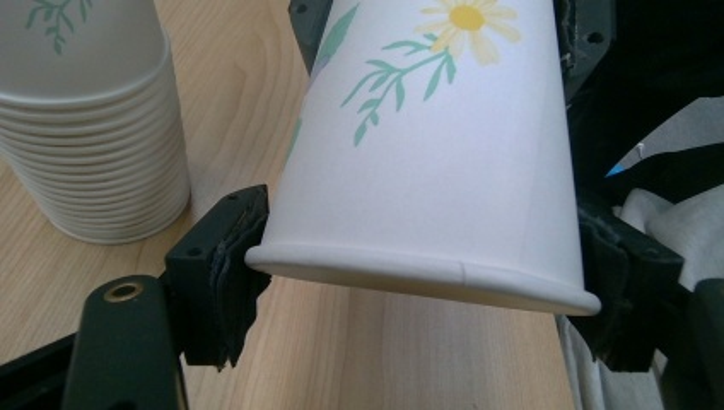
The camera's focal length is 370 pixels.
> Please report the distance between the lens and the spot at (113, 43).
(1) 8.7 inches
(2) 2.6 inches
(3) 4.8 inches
(3)
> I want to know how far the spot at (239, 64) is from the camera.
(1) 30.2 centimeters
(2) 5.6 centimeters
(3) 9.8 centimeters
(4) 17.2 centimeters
(1)
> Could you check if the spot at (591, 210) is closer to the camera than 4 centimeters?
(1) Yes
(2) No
(2)
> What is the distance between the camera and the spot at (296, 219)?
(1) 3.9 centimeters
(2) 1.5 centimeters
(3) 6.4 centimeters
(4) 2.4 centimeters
(3)
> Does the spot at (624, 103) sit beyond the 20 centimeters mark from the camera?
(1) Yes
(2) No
(1)
